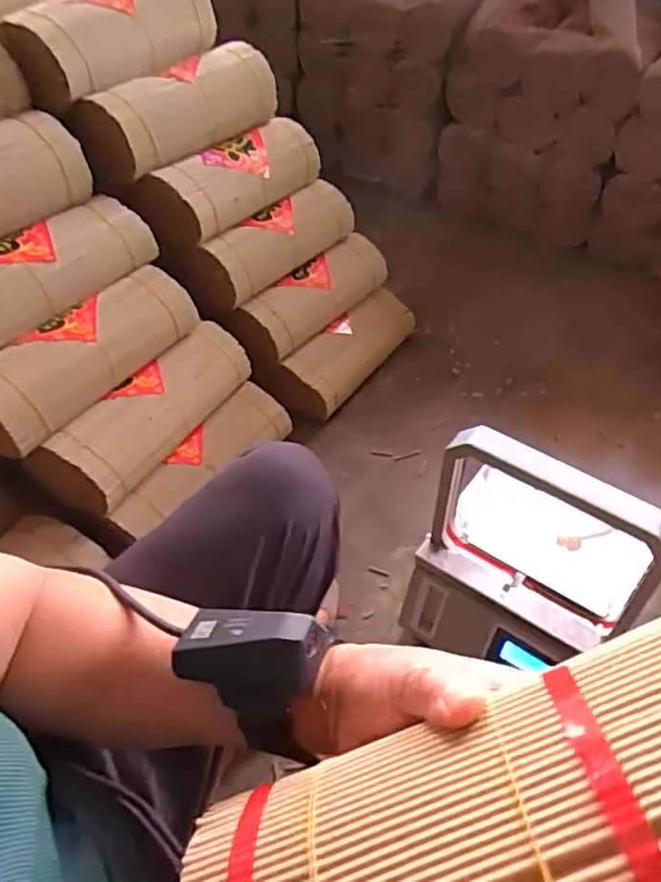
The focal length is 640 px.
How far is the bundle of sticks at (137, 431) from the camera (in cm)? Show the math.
Endpoints: (57, 496), (225, 331)
True size ≈ 34.5 cm
Size in the image = √((225 - 57)² + (496 - 331)²) = 235 px
Distance = focal length · true size / size in the image = 640 · 34.5 / 235 = 94.0 cm
